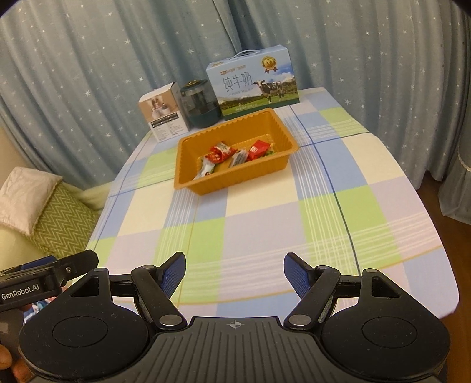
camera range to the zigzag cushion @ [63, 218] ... 37.3 in
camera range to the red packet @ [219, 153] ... 21.7 in
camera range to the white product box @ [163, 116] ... 28.4 in
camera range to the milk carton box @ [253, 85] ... 25.5 in
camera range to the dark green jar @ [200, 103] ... 27.2 in
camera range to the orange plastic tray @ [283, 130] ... 18.4 in
